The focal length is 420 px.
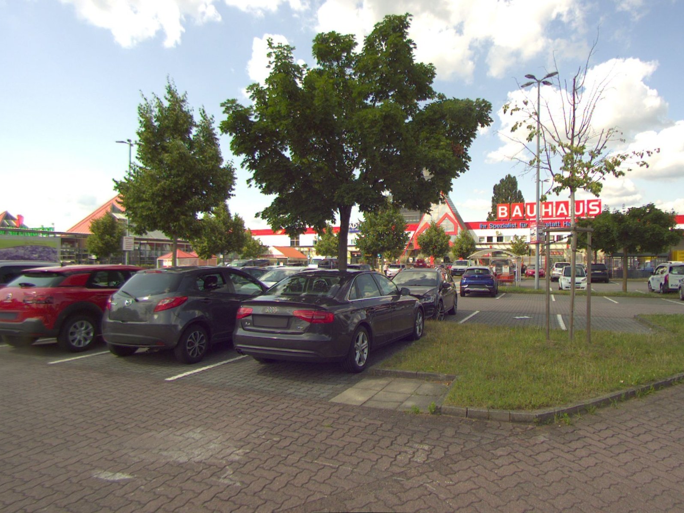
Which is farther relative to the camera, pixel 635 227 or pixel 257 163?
pixel 635 227

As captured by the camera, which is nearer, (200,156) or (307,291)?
(307,291)

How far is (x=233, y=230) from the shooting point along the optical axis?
1364 inches

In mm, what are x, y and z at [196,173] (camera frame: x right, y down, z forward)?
(-4157, -2298, 12401)

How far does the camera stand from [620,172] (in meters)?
6.63

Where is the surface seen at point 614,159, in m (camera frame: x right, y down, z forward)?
(4.26, -1.46, 6.35)

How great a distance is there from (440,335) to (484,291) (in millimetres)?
16598

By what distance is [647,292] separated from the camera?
2139 centimetres

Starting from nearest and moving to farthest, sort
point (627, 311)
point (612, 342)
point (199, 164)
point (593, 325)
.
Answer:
point (612, 342) → point (593, 325) → point (199, 164) → point (627, 311)

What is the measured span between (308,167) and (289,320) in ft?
18.4

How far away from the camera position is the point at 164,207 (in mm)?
12310

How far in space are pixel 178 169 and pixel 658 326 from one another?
505 inches

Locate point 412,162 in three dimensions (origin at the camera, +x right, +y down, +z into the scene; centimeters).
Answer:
(144, -184, 854)

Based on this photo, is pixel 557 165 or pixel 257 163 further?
pixel 257 163

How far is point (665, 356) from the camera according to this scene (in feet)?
19.5

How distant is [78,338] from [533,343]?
7.78 m

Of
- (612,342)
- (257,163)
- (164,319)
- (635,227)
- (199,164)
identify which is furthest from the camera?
(635,227)

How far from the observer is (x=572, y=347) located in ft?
20.5

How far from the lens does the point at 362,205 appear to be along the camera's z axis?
9.01 m

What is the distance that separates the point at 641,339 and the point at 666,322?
305cm

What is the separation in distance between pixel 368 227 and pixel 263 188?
62.4ft

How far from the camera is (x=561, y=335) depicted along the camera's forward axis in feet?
24.3

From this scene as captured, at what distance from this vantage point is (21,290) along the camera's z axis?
7272 millimetres
